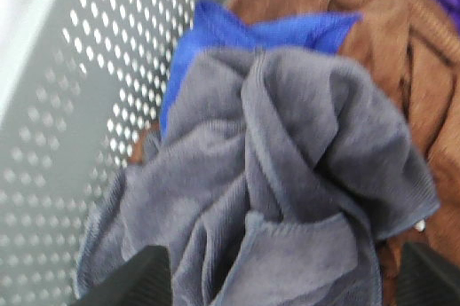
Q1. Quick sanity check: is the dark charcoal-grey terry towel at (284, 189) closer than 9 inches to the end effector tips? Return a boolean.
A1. True

